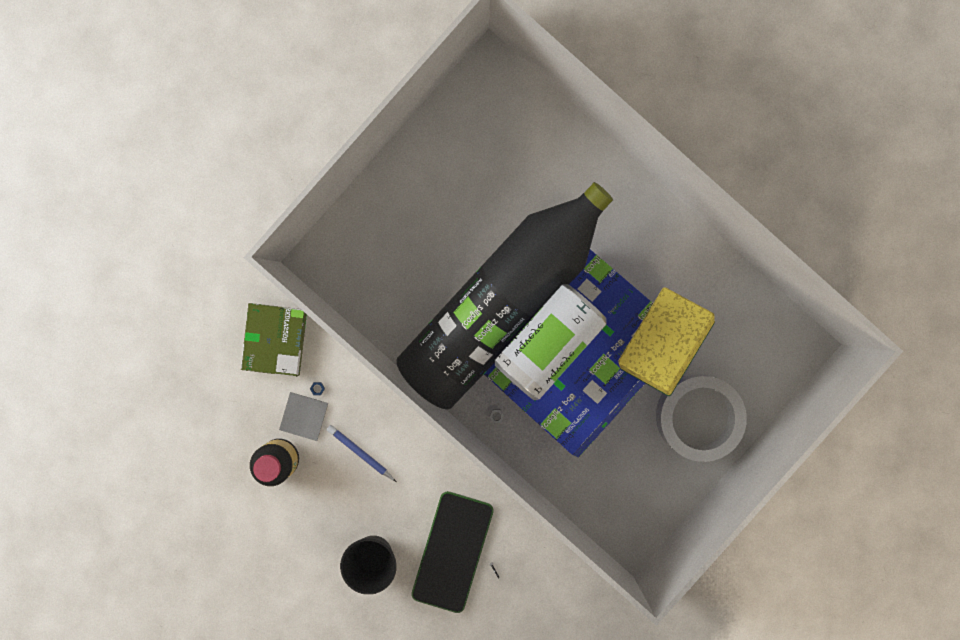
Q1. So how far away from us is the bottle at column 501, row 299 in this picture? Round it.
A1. Approx. 1.5 m.

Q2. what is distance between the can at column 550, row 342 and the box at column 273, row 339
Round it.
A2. Approx. 0.4 m.

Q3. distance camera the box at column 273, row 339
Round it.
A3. Approx. 1.6 m.

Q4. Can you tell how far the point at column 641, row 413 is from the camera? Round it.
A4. Approx. 1.7 m.

